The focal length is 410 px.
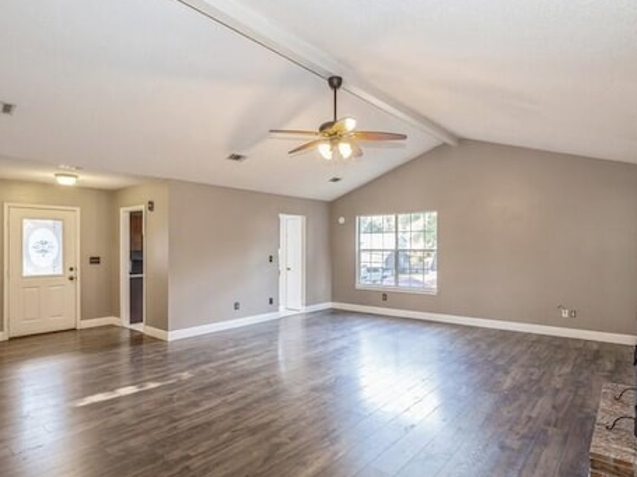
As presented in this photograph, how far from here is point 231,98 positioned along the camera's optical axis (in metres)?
4.22

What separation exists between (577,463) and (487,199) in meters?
4.88

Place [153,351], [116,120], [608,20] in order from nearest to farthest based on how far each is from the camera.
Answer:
[608,20] < [116,120] < [153,351]

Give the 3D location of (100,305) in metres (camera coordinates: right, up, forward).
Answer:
(-3.89, -1.21, 7.23)

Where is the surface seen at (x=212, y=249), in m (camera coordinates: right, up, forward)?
(-1.73, -0.19, 6.63)

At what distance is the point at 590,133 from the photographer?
4.44 meters

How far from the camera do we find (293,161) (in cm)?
637

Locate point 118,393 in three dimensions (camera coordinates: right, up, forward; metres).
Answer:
(-1.91, -1.49, 3.83)

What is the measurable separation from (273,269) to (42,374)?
159 inches

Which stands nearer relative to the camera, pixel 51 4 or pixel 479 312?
pixel 51 4

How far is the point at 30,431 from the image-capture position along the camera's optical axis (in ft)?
9.94

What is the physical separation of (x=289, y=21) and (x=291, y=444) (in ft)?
9.82

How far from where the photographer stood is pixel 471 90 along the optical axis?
12.7 feet

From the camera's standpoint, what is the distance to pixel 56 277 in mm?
6699

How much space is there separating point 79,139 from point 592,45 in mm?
4654

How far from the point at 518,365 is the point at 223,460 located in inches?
140

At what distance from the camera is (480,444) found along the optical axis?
280 centimetres

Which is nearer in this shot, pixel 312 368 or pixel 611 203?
pixel 312 368

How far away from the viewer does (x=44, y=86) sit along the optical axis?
11.3 ft

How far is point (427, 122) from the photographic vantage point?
5.69 m

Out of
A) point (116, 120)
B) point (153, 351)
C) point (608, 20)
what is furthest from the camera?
point (153, 351)

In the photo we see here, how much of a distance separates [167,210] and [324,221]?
365 centimetres

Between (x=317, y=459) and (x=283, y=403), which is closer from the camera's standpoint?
(x=317, y=459)
